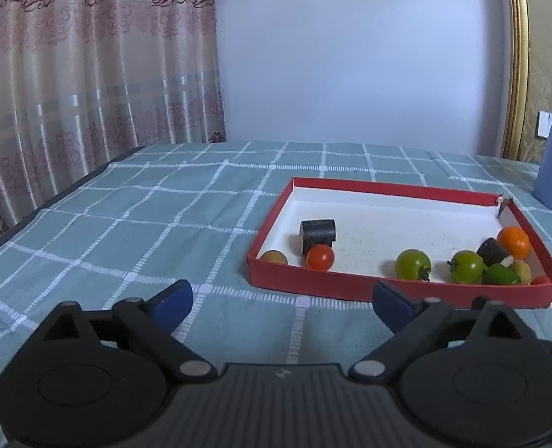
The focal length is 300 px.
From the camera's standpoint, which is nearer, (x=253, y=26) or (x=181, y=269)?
(x=181, y=269)

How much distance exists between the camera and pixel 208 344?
0.213m

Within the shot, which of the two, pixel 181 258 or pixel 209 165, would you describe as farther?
pixel 209 165

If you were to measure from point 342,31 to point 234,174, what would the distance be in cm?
82.9

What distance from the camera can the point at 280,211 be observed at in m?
0.348

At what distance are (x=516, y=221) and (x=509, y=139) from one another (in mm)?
722

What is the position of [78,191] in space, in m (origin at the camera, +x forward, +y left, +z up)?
(0.487, 0.387, 0.059)

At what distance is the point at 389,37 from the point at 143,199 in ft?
3.252

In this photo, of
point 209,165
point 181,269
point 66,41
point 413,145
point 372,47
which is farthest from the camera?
point 413,145

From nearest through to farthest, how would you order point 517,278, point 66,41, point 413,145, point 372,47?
point 517,278 < point 66,41 < point 372,47 < point 413,145

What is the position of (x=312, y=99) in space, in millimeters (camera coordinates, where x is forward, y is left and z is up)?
(1116, -145, 501)

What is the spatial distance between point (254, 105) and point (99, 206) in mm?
973

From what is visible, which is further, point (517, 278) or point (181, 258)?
point (181, 258)

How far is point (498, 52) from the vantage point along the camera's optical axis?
702 mm

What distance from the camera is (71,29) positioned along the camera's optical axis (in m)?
0.591

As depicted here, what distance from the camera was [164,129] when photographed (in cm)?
111.2

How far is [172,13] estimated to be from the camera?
94.3cm

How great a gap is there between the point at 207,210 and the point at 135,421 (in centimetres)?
36.7

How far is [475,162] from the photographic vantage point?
1.819ft

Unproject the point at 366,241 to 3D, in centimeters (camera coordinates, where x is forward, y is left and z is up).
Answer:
(32.1, -10.1, -2.0)

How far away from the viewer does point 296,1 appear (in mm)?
932

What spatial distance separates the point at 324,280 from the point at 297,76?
3.505 ft

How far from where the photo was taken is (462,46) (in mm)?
762
